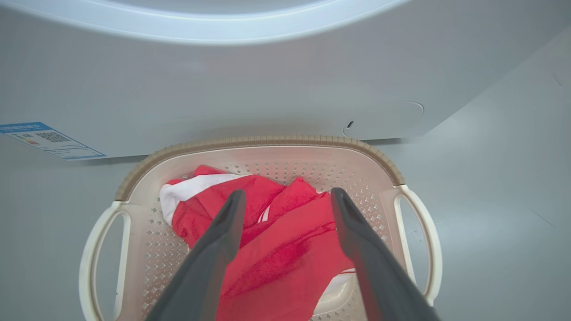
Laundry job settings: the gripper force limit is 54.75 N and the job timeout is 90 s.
How far do you reckon point (496, 293) is from the blue label @ (49, 139) (inches)? Leave out the unit.
=> 25.5
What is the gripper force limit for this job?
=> The gripper force limit is 54.75 N.
Is it the case that point (170, 252) is closer to the camera than point (488, 131)? Yes or no?
=> Yes.
please estimate depth for point (323, 84)
[inches] Leave out the unit.
=> 8.4
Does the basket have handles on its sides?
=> Yes, it does.
Find the depth of the blue label @ (49, 139). [inches] Leave out the unit.
=> 9.9
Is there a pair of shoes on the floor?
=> No, there are no shoes to be seen on the floor.
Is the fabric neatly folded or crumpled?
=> The fabric is crumpled.
